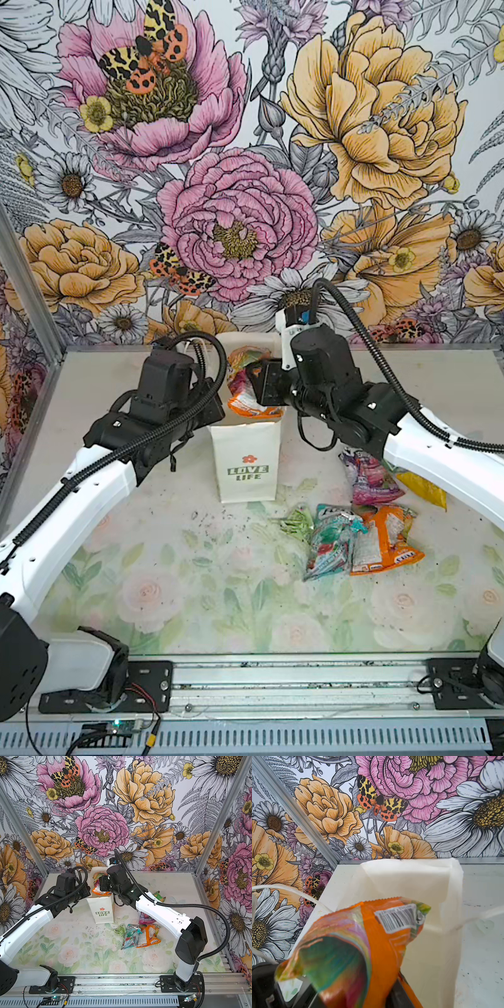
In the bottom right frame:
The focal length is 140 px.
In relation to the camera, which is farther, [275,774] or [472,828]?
[275,774]

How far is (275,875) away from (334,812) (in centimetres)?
32.4

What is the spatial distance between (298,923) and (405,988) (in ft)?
2.202

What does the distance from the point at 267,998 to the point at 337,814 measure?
1.748ft

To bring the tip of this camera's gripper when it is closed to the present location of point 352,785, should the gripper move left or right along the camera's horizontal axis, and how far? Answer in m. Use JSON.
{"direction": "left", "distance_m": 0.066}

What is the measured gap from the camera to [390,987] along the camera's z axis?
6.5 cm

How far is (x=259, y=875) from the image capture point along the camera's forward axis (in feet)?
1.512

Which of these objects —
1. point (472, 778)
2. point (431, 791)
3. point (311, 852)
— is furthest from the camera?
point (311, 852)

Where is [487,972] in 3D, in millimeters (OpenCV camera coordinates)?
(219, 172, 308)

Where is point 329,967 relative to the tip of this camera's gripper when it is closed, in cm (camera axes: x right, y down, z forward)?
(-0.8, -2.2, -3.5)

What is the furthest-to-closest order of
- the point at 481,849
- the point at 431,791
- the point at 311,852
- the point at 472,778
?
1. the point at 311,852
2. the point at 481,849
3. the point at 431,791
4. the point at 472,778

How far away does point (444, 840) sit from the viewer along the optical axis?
18.47 inches

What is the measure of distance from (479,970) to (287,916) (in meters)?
0.645

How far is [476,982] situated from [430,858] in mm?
364

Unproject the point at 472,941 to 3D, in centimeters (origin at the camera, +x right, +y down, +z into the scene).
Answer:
(21.3, 12.9, 34.5)

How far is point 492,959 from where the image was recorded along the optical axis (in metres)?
0.317

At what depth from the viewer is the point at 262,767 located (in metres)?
0.442

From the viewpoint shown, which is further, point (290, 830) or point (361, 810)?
point (290, 830)

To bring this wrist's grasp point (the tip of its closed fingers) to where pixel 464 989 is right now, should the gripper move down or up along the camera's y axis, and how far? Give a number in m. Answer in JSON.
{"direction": "down", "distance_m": 0.151}

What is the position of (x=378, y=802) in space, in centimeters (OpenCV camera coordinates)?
(-0.1, -22.1, 43.7)

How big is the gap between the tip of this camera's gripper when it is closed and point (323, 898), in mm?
576

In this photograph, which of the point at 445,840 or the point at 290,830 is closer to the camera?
the point at 445,840

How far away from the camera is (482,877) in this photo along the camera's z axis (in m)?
0.422

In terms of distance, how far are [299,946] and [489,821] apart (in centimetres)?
47.8

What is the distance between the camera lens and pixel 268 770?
454 mm

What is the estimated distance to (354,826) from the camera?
1.784 feet

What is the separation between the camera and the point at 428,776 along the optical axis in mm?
352
